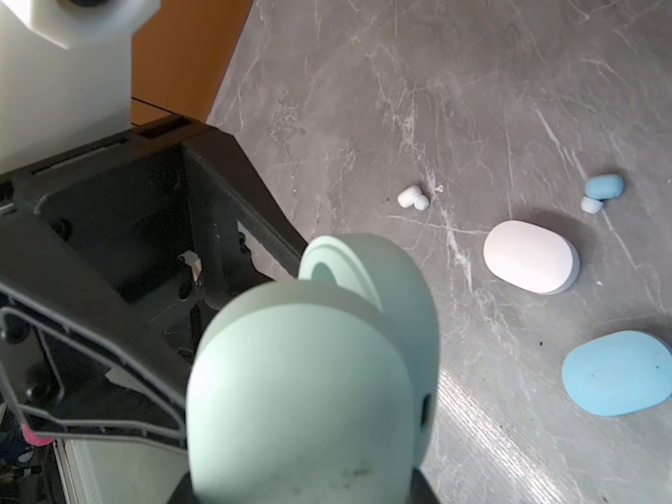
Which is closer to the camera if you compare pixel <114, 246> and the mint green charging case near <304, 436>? the mint green charging case near <304, 436>
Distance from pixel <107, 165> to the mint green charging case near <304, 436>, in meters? 0.105 meters
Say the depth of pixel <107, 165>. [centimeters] 13.7 centimeters
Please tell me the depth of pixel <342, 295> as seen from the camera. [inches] 3.0 inches
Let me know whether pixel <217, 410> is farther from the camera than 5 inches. no
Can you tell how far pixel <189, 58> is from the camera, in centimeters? 65.3 centimeters
